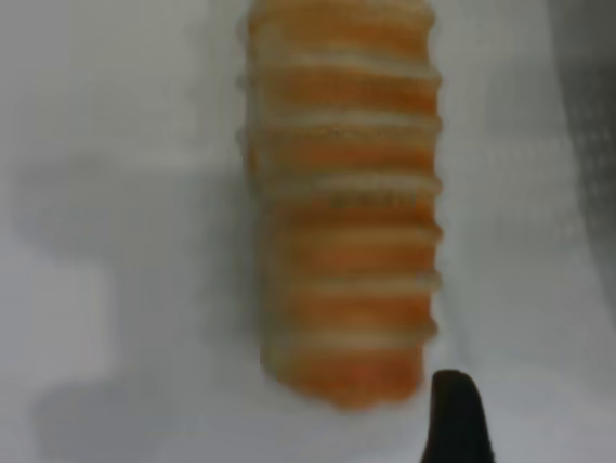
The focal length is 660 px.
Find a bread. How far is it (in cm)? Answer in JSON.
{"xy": [344, 207], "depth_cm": 20.7}
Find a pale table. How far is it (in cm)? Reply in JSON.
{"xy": [120, 272], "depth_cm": 22.7}
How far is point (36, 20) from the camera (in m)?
0.22
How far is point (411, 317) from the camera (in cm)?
21.6
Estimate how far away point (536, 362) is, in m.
0.27
